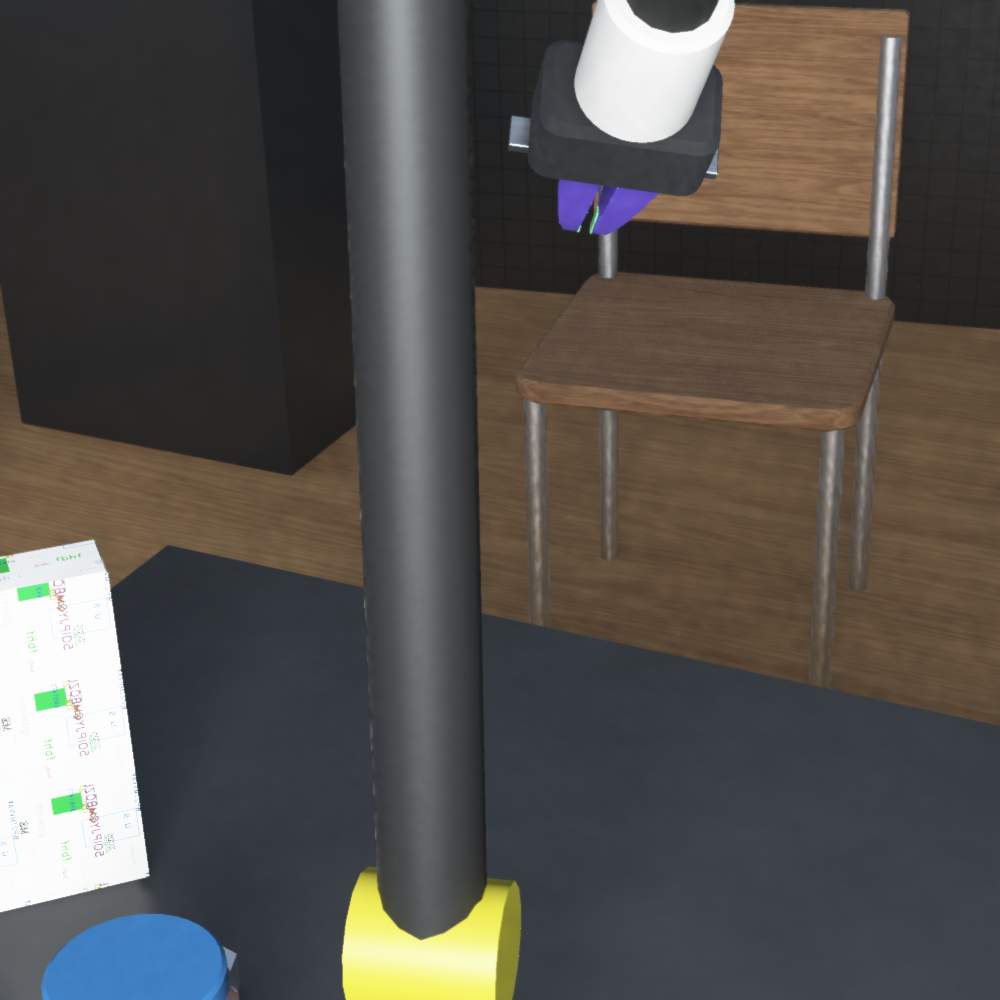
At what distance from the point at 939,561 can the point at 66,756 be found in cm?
213.8

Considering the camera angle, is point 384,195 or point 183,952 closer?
point 384,195

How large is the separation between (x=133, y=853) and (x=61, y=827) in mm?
44

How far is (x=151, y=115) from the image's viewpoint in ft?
10.140

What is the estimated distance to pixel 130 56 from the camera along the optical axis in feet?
10.040

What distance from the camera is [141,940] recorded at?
839mm

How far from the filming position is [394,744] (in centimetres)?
68.1

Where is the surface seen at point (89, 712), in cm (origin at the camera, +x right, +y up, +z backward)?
(-21.3, -11.0, -100.8)

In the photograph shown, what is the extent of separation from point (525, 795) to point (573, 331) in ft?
5.042

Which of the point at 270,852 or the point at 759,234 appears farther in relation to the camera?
the point at 759,234

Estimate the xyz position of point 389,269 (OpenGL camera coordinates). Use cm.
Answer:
(-3.5, 7.3, -61.4)

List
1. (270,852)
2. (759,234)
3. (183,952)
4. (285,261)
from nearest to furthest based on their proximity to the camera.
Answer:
(183,952)
(270,852)
(285,261)
(759,234)

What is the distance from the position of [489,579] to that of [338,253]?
688 millimetres

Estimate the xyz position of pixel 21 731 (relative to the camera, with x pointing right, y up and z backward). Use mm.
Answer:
(-245, -119, -999)

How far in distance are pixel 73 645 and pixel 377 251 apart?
0.442 meters

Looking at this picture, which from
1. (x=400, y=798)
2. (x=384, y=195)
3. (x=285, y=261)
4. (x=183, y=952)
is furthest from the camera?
(x=285, y=261)

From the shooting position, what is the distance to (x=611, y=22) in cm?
81.2

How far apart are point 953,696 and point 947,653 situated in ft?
0.364

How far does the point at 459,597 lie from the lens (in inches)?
26.03

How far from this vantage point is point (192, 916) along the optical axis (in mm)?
1033

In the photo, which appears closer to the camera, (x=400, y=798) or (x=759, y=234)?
(x=400, y=798)

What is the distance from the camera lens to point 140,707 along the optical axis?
1.217 m

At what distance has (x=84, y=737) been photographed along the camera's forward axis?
101.3cm
